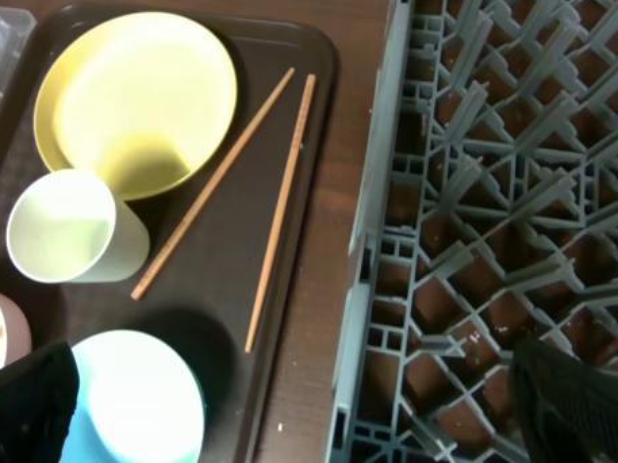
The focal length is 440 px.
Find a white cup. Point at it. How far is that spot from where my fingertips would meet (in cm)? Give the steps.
Where the fingertips would meet: at (282, 378), depth: about 9.5 cm
White cup: at (76, 233), depth: about 32.4 cm
Ahead = object depth - fingertip depth = 32.4 - 9.5 = 22.9 cm
Right of the fingertips: about -15.4 cm
Down from the fingertips: about -2.3 cm
Distance = sqrt(ahead^2 + right^2 + down^2) = sqrt(22.9^2 + (-15.4)^2 + (-2.3)^2) = 27.7 cm
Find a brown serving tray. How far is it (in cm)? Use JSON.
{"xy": [194, 309], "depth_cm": 34.4}
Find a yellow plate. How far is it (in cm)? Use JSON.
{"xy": [135, 102], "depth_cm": 40.0}
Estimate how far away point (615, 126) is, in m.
0.335
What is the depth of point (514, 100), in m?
0.354
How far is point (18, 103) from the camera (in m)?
0.414
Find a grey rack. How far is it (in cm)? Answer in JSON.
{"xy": [538, 218], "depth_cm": 32.3}
